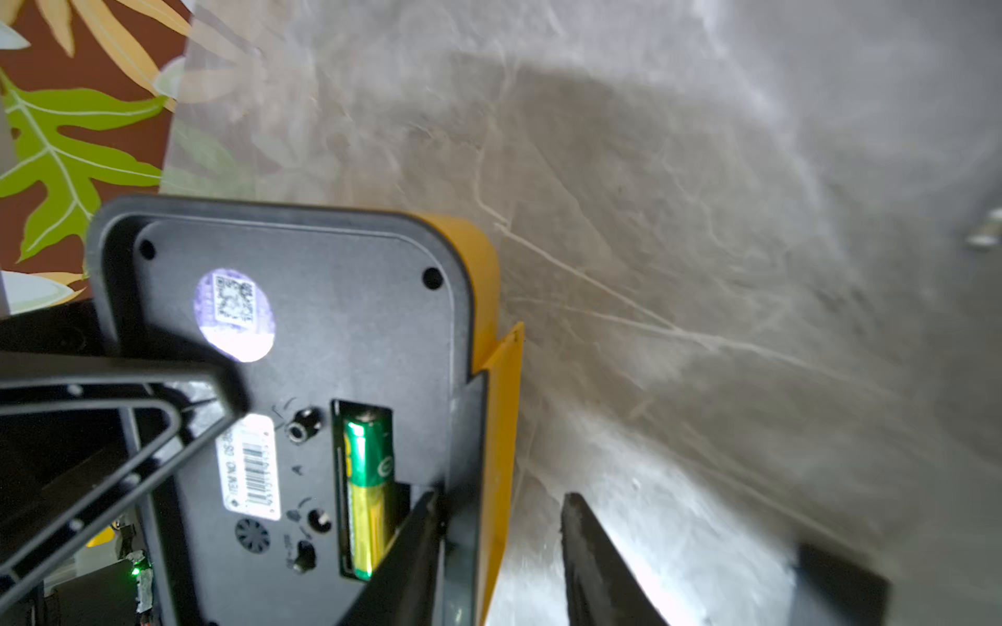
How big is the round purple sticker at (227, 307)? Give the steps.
Actual size ≈ 2.3 cm
Opposite edges: (200, 280), (269, 349)
Size in the image = √((269 − 200)² + (349 − 280)²) = 98 px
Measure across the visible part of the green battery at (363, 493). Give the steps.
Actual size ≈ 1.2 cm
Opposite edges: (347, 494), (392, 492)
Size in the image = √((392 − 347)² + (494 − 492)²) = 45 px
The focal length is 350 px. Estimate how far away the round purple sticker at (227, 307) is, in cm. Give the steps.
Distance = focal length × actual size ÷ size in the image = 350 × 2.3 ÷ 98 = 8.2 cm
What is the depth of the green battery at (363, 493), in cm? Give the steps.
Distance = focal length × actual size ÷ size in the image = 350 × 1.2 ÷ 45 = 9.3 cm
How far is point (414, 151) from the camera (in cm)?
19.0
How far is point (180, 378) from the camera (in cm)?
8.8
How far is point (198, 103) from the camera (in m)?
0.372
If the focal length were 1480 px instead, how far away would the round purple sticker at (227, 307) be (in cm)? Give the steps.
Distance = focal length × actual size ÷ size in the image = 1480 × 2.3 ÷ 98 = 34.7 cm
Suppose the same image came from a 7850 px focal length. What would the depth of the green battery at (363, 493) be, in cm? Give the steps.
Distance = focal length × actual size ÷ size in the image = 7850 × 1.2 ÷ 45 = 209.3 cm
